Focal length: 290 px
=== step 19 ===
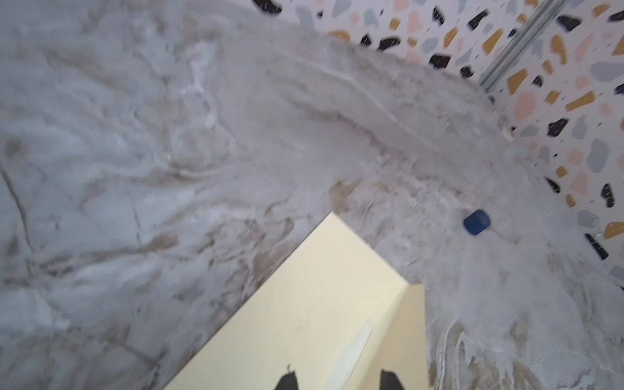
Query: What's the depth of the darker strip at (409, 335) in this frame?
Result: 253mm
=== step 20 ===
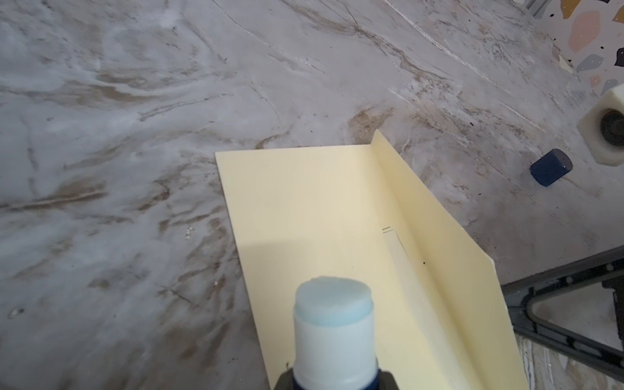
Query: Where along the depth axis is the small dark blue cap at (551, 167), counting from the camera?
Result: 262mm
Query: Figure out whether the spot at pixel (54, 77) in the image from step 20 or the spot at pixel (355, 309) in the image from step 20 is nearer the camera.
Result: The spot at pixel (355, 309) in the image from step 20
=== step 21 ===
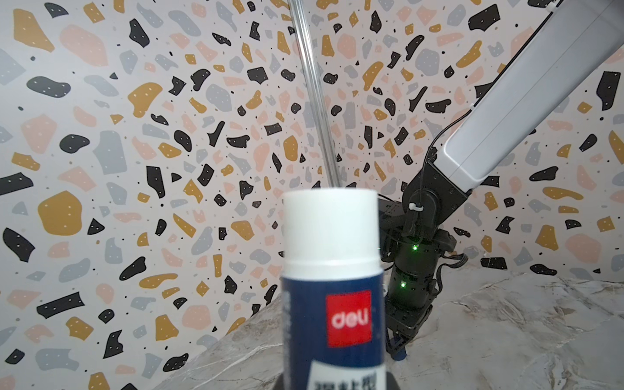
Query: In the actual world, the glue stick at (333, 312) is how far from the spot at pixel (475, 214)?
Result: 728mm
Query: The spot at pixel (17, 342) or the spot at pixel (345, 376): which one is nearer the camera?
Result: The spot at pixel (345, 376)
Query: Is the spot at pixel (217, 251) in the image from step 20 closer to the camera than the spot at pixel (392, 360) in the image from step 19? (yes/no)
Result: Yes
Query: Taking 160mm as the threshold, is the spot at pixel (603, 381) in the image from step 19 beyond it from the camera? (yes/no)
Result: Yes
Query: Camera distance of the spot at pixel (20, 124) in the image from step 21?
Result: 494mm
